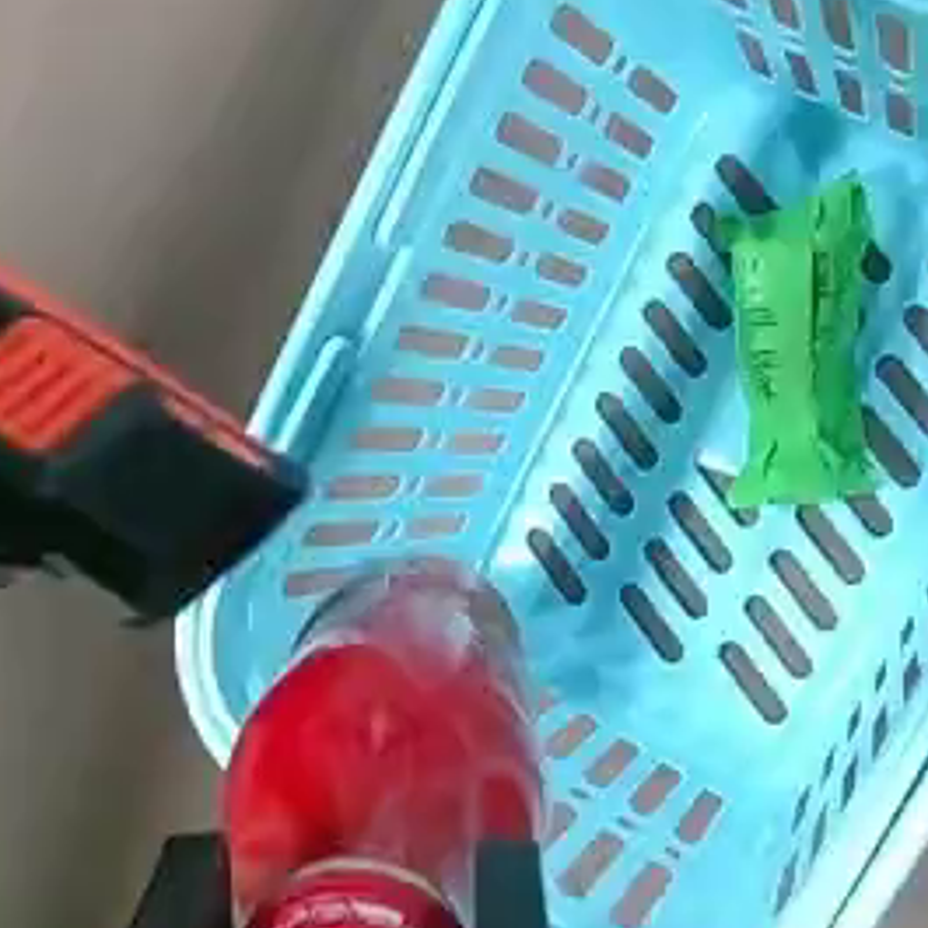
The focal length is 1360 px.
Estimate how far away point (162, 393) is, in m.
0.230
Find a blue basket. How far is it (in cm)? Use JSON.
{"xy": [688, 33], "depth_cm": 49.1}
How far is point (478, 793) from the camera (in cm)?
17.4
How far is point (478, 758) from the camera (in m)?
0.180
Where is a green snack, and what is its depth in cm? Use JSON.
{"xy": [796, 260], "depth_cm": 50.2}
